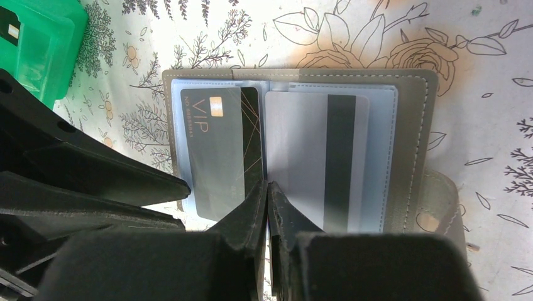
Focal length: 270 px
1. Would the thin credit card near (315, 122) have to move rightward in the image to sit directly above or below the dark grey VIP credit card near (220, 109)?
no
2. Would it be wrong to deny that the thin credit card near (315, 122) is to the left of the dark grey VIP credit card near (220, 109), from the camera's perspective?
no
